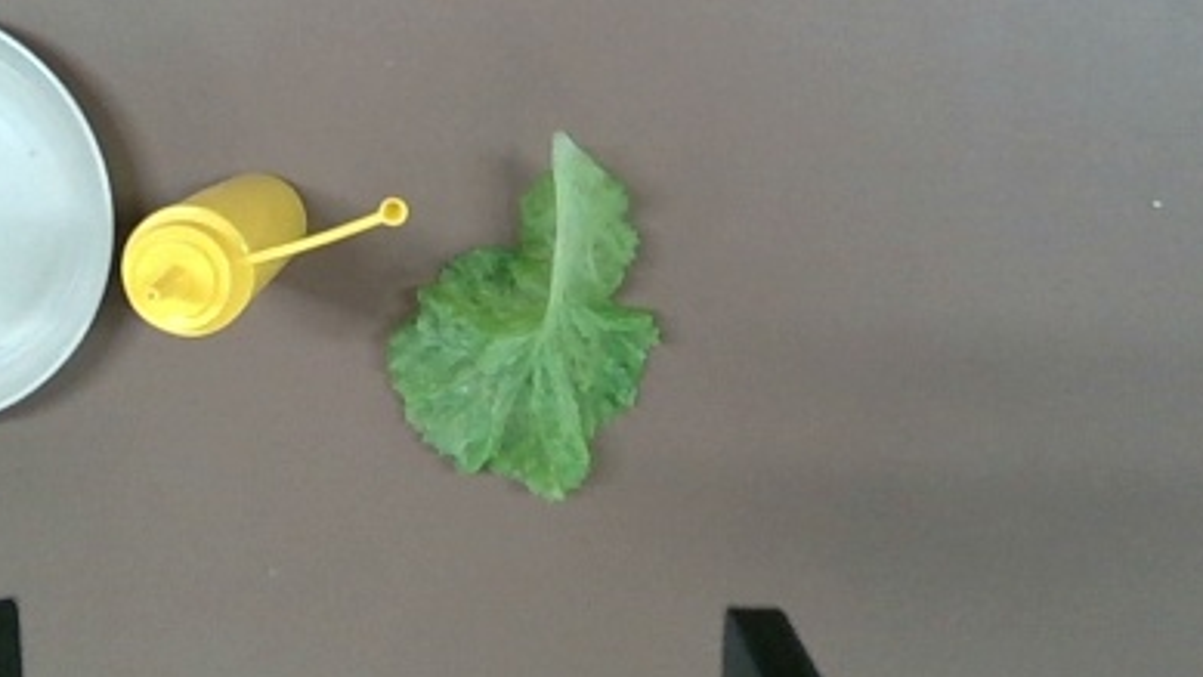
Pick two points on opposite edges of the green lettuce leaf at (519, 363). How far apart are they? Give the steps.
True size ≈ 13.6 cm
Edge pixels: (443, 453), (633, 233)
Apparent size = √((633 - 443)² + (453 - 233)²) = 291 px
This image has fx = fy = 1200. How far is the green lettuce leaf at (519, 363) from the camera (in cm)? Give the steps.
Distance from the camera = focal length · true size / apparent size = 1200 · 13.6 / 291 = 56.1 cm
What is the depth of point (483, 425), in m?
0.555
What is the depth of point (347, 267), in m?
0.568
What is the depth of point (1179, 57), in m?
0.544
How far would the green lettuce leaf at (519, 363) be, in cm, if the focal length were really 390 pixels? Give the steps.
Distance from the camera = focal length · true size / apparent size = 390 · 13.6 / 291 = 18.2 cm
